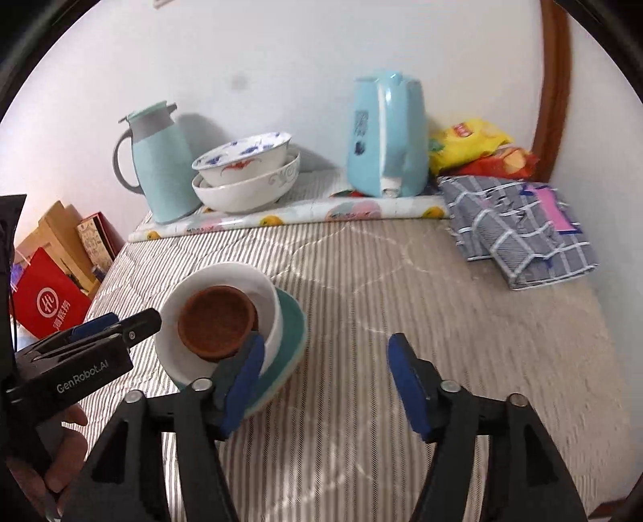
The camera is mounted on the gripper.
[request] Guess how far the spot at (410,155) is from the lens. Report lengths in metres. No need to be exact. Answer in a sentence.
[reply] The distance between the lens and the spot at (410,155) is 0.33 metres.
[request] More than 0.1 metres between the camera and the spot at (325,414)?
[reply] yes
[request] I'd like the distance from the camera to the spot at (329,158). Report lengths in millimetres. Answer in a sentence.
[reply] The z-distance from the camera to the spot at (329,158) is 489 millimetres.
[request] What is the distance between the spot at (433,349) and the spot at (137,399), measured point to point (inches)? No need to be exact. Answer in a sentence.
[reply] From the spot at (433,349) to the spot at (137,399) it is 10 inches.
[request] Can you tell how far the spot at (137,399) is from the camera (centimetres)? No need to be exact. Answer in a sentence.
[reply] The spot at (137,399) appears at a camera distance of 6 centimetres.
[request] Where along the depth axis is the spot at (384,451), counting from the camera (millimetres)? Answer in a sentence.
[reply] From the viewpoint of this photo, the spot at (384,451) is 168 millimetres away.
